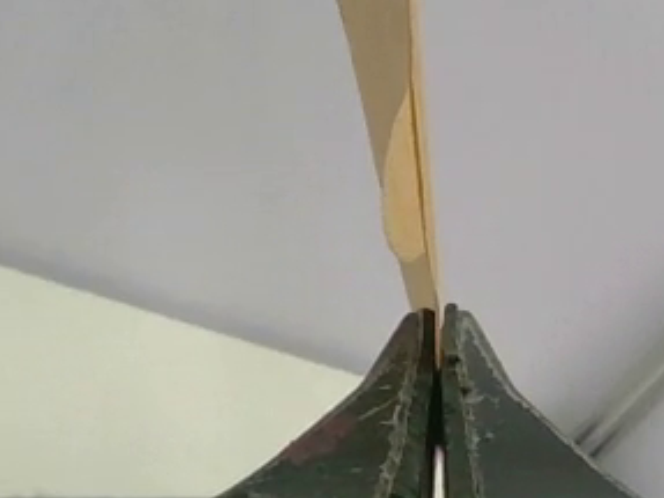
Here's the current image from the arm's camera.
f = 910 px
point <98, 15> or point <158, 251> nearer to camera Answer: point <98, 15>
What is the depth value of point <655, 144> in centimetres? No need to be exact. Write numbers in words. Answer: seventy-five centimetres
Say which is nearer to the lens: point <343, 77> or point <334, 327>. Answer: point <343, 77>
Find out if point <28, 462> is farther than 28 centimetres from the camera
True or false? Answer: true
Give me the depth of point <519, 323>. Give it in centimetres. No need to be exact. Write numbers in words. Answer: eighty-six centimetres
